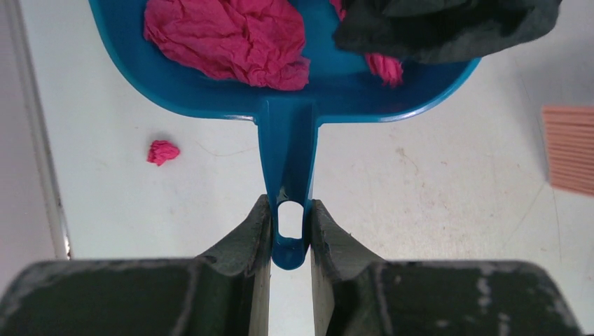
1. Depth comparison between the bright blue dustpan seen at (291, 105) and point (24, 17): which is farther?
Point (24, 17), it's more distant.
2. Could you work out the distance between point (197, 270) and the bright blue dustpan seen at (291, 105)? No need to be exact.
That's roughly 73 mm.
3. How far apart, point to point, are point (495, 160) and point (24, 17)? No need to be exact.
Estimated: 690 mm.
